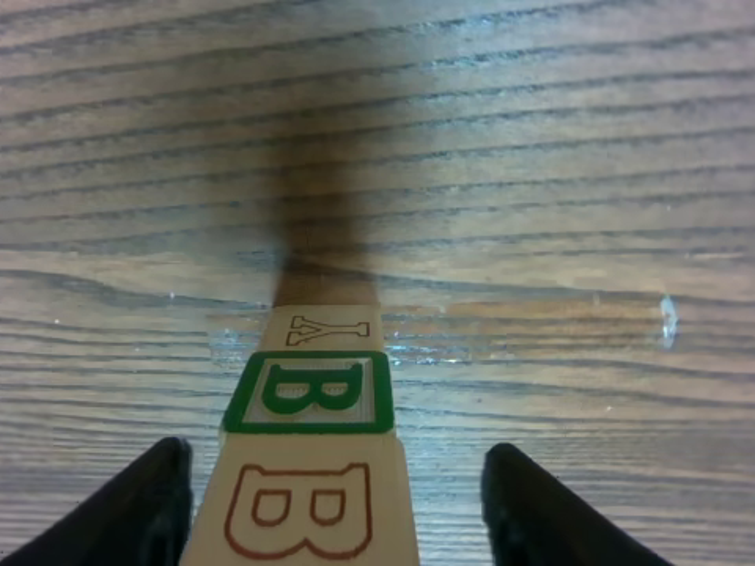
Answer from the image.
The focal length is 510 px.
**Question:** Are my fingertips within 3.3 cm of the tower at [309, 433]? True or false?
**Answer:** true

